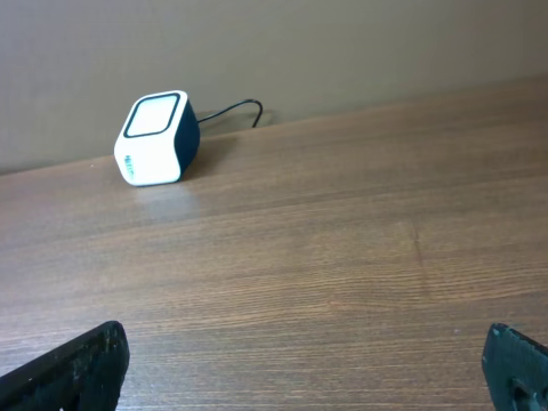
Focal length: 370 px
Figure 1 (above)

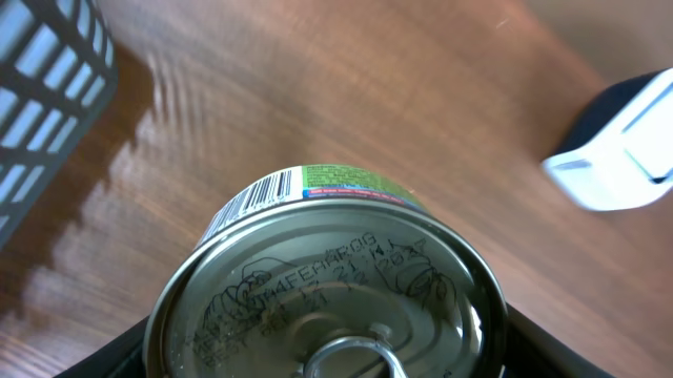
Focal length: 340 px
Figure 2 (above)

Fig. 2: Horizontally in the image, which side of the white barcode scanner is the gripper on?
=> left
